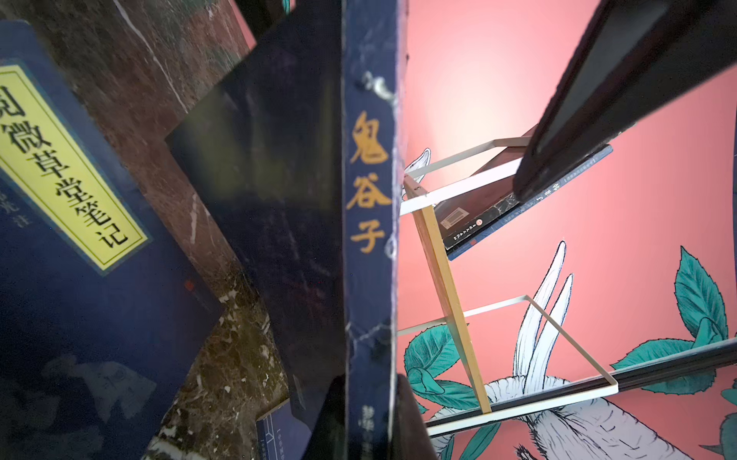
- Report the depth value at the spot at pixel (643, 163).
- Approximately 0.590 meters.
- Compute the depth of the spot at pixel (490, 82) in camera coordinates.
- It's roughly 0.539 meters from the lens.
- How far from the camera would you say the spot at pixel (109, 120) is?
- Depth: 0.187 meters.
